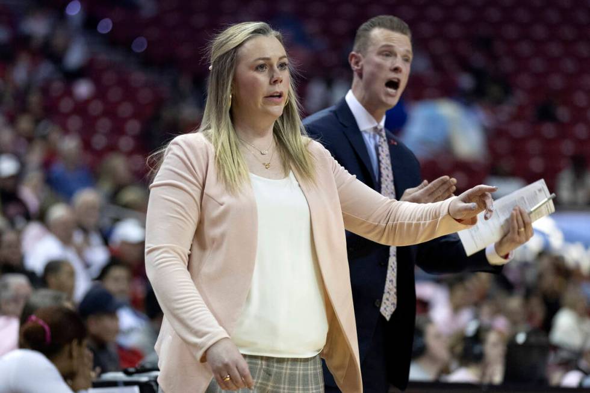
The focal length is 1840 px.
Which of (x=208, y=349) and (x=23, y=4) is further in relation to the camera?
(x=23, y=4)

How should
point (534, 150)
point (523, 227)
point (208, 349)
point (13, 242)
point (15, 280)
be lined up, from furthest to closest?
point (534, 150) → point (13, 242) → point (15, 280) → point (523, 227) → point (208, 349)

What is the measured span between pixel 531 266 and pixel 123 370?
36.2ft

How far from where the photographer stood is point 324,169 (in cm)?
512

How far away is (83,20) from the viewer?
2775 cm

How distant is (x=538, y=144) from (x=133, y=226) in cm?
1056

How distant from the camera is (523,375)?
9062 millimetres

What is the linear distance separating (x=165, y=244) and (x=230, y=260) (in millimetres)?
174

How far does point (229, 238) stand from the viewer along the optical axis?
450cm

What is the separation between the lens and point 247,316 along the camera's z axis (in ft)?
14.8

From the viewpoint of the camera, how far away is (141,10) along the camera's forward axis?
28.4 meters

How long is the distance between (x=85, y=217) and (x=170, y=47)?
1181 centimetres

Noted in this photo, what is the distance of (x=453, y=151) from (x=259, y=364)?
63.3 feet

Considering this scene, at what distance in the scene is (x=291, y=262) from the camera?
4.64 metres

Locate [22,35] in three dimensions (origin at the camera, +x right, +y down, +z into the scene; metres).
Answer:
(-3.69, -2.17, 24.87)

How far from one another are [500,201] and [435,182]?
0.61 meters

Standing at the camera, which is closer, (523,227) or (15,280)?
(523,227)

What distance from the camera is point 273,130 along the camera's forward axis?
17.0 feet

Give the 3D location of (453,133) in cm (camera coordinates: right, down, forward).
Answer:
(205, -82, 2381)

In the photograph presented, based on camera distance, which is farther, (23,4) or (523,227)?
(23,4)

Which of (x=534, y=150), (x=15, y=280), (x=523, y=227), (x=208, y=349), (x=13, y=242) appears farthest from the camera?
(x=534, y=150)

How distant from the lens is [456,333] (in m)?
12.4

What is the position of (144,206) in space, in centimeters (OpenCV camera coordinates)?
(-147, 9, 1800)
